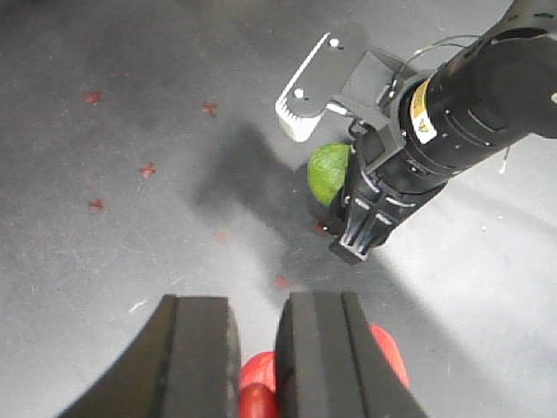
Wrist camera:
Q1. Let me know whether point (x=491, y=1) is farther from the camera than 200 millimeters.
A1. Yes

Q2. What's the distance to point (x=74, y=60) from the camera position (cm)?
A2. ~51.2 centimeters

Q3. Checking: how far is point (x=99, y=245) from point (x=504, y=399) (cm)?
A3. ~32.4 centimeters

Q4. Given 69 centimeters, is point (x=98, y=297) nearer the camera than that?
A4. Yes

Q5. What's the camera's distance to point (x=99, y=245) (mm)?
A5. ~473 millimeters

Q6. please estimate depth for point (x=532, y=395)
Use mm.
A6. ~487 millimeters

